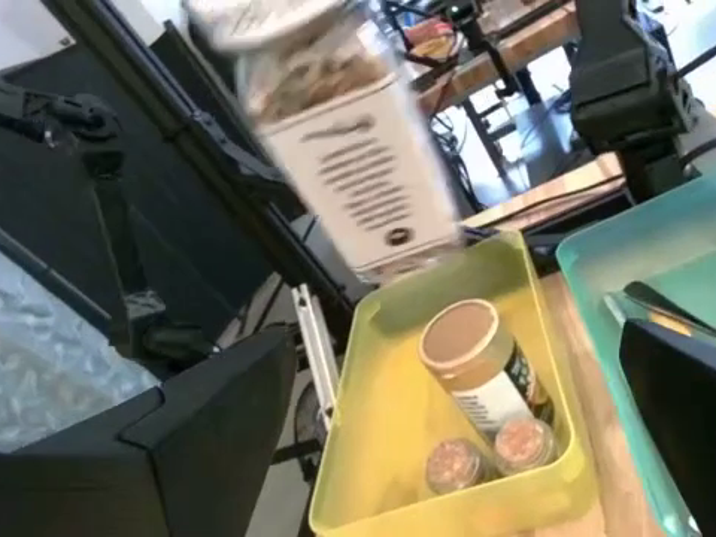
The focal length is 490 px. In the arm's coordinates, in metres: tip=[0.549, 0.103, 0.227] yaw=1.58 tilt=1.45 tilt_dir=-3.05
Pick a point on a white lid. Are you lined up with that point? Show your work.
White lid: pixel (264, 27)
Spot straight below the gripper: below the picture
Gap right in the picture ≈ -0.008 m
Gap up in the picture ≈ 0.046 m
Picture right, in the arm's axes = (cos(yaw), sin(yaw)) = (cos(1.58), sin(1.58)) = (-0.009, 1.000)
Picture up, in the arm's axes = (-sin(yaw), cos(yaw)) = (-1.000, -0.009)
Move = gap right * picture right + gap up * picture up = -0.008 * (-0.009, 1.000) + 0.046 * (-1.000, -0.009) = (-0.046, -0.008) m
Goal = tip + move = (0.549, 0.103) + (-0.046, -0.008) = (0.503, 0.095) m
Length of the move = sqrt((-0.046)^2 + (-0.008)^2) = 0.047 m
Lined up (within 0.02 m)? 0.047 >= 0.02, so no
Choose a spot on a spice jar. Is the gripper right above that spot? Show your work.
Spice jar: pixel (473, 357)
Spot straight below the gripper: below the picture
Gap right in the picture ≈ -0.049 m
Gap up in the picture ≈ 0.144 m
Picture right, in the arm's axes = (cos(yaw), sin(yaw)) = (cos(1.58), sin(1.58)) = (-0.009, 1.000)
Picture up, in the arm's axes = (-sin(yaw), cos(yaw)) = (-1.000, -0.009)
Move = gap right * picture right + gap up * picture up = -0.049 * (-0.009, 1.000) + 0.144 * (-1.000, -0.009) = (-0.144, -0.050) m
Goal = tip + move = (0.549, 0.103) + (-0.144, -0.050) = (0.405, 0.053) m
Length of the move = sqrt((-0.144)^2 + (-0.050)^2) = 0.152 m
Lined up (within 0.02 m)? 0.152 >= 0.02, so no
